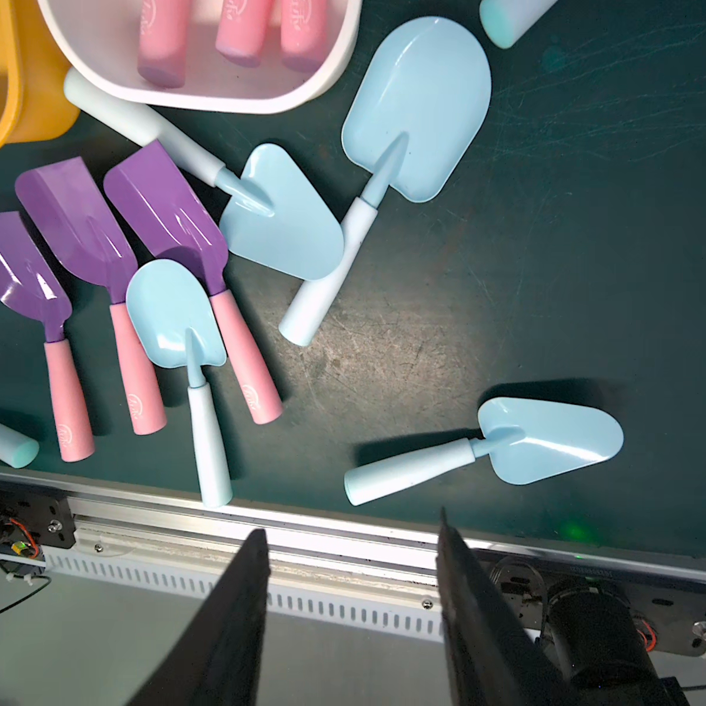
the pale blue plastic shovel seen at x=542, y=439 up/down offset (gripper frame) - 103 millimetres down.
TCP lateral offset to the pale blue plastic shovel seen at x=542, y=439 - 140 millimetres to the right.
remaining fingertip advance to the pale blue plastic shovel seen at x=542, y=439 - 162 millimetres.
